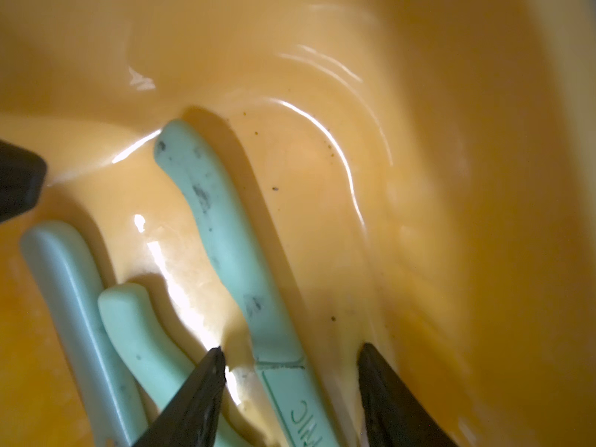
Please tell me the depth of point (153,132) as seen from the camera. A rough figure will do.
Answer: About 9cm from the camera.
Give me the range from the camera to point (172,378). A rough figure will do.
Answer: Somewhere near 9cm.
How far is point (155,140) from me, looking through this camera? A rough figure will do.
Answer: 9cm.
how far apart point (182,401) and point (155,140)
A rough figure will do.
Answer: 8cm
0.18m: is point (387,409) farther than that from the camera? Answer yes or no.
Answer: no
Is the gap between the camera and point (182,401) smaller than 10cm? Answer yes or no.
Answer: yes
